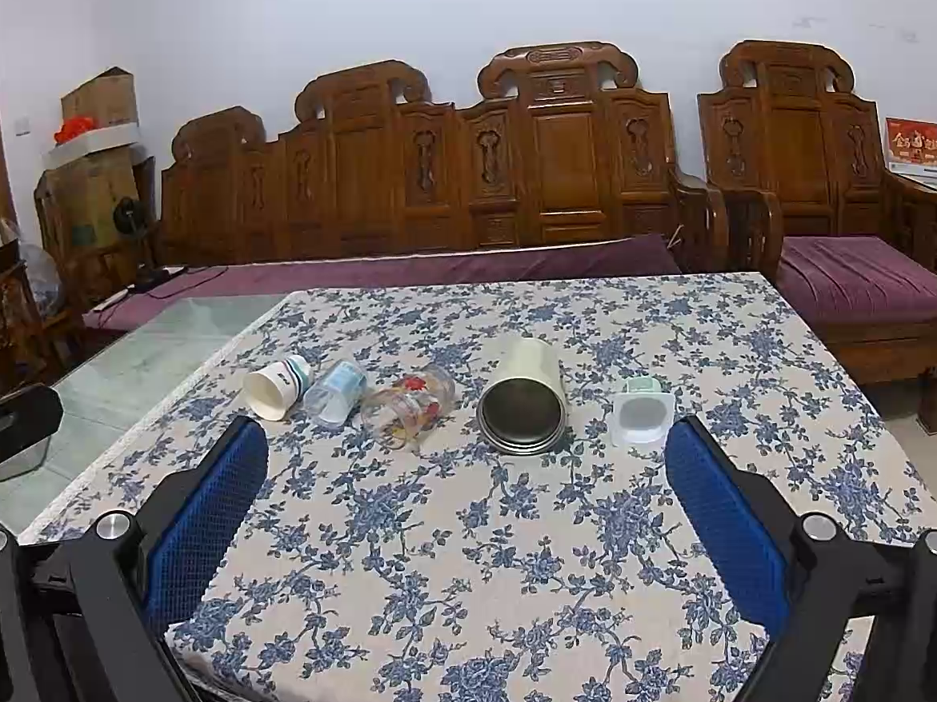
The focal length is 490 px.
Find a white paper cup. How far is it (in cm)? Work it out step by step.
Pixel: (270, 390)
Edge pixels: (269, 364), (290, 408)
Size in pixels = √((290 − 269)² + (408 − 364)²) = 49 px
Actual size ≈ 6.2 cm
Depth = focal length × actual size / size in pixels = 490 × 6.2 / 49 = 62.0 cm
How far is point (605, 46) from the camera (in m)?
1.423
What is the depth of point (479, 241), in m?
1.632
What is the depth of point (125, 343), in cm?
92.2
